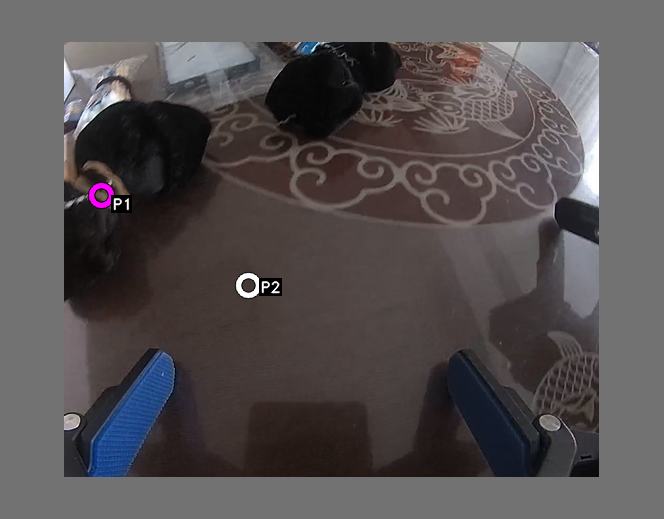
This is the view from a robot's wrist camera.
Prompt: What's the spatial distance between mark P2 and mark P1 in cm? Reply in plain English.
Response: About 7.8 centimeters, straight-line.

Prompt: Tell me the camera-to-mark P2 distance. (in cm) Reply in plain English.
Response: 13.2 centimeters or so.

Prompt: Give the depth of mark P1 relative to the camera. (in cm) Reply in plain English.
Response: Its depth is about 11.4 centimeters.

